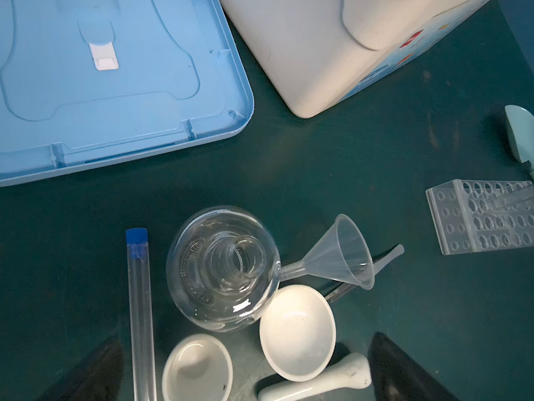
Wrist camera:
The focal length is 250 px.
If this image were displayed normally, would the blue lid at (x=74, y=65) show up on the right or left half?
Answer:
Left
If the robot turns its camera a little to the left, does the blue lid move toward the middle of the view?
Answer:
Yes
